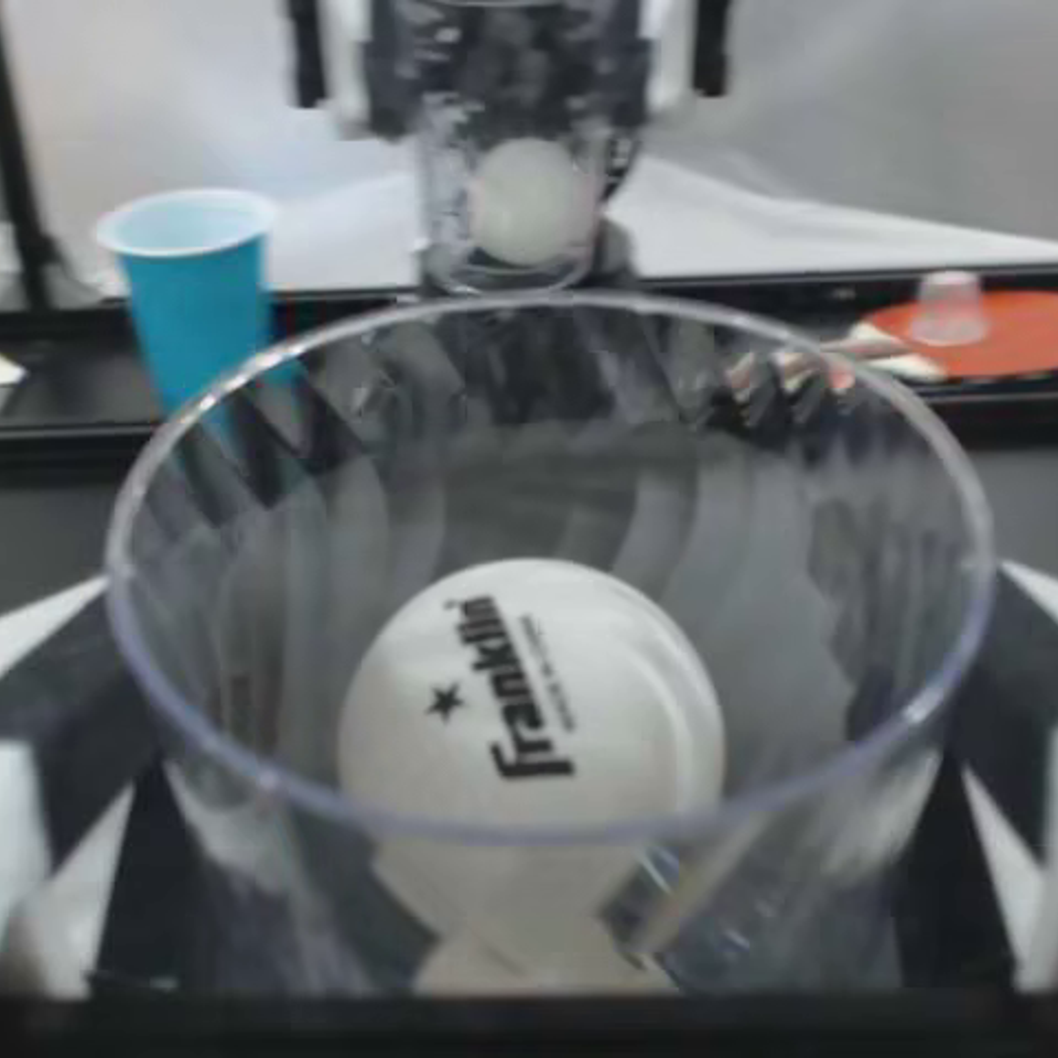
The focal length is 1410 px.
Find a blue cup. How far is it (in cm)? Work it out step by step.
Position in the image: (188, 247)
Endpoints: (134, 313), (263, 263)
Apparent span = sqrt((263 - 134)^2 + (313 - 263)^2) = 138 px
Real span: about 7.5 cm
Depth = focal length * real span / apparent span = 1410 * 7.5 / 138 = 76.6 cm
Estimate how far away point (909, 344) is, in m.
0.843
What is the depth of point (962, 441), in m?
0.770
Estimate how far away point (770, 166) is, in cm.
105.2
